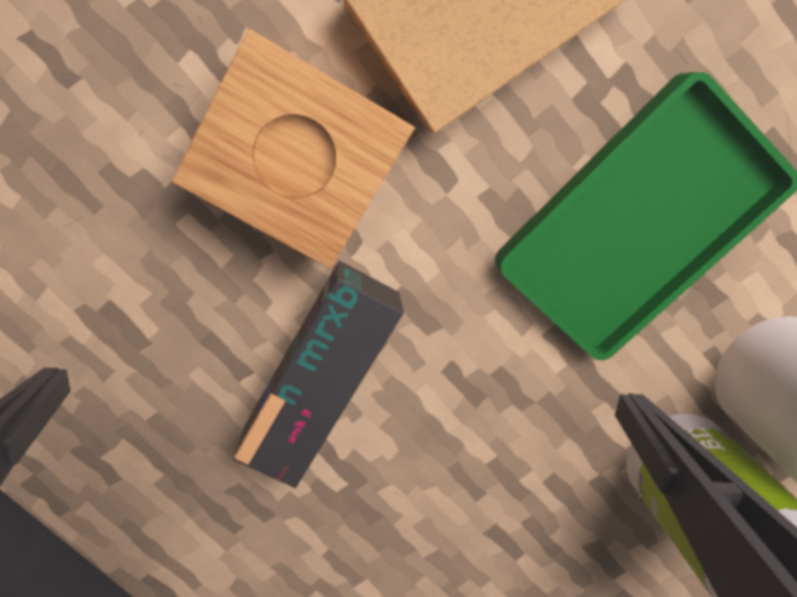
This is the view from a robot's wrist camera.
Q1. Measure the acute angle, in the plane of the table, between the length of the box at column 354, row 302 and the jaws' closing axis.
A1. approximately 64 deg

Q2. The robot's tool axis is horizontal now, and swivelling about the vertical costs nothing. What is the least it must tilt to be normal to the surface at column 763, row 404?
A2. approximately 3 deg

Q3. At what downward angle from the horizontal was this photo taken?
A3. approximately 69 deg

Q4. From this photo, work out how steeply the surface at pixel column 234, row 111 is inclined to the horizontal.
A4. approximately 0 deg

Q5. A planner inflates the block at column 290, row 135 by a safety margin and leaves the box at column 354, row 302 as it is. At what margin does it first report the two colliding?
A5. approximately 0.01 m

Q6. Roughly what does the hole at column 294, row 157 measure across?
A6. approximately 0.04 m

